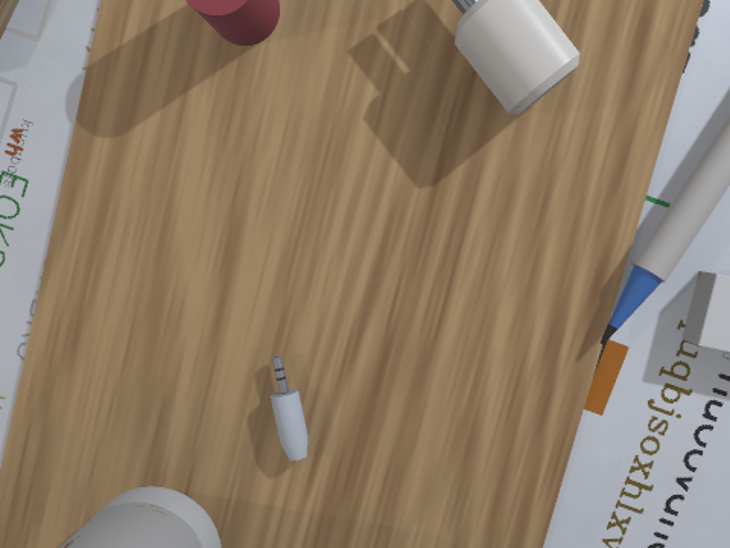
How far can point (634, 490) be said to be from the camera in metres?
0.248

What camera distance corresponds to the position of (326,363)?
0.250 meters

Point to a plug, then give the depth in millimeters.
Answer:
[289, 416], 242 millimeters

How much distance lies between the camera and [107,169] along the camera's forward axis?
250 mm

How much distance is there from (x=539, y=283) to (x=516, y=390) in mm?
41

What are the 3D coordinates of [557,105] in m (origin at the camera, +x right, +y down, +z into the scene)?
(0.070, -0.061, 0.237)

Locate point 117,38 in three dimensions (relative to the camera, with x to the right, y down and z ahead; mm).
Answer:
(-92, -87, 246)

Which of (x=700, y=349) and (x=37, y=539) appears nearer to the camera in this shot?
(x=700, y=349)

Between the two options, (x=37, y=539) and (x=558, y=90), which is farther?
(x=37, y=539)

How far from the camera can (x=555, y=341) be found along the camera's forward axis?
0.243m

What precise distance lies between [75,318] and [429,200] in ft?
0.469

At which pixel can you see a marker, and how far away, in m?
[726, 156], 0.222 m

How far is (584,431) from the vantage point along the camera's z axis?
0.811ft

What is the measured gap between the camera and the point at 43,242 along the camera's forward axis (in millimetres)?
256

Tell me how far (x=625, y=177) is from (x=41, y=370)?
0.232 meters

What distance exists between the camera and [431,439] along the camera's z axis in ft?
0.819

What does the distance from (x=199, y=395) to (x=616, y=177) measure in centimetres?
17.5

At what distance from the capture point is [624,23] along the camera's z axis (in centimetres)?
23.3
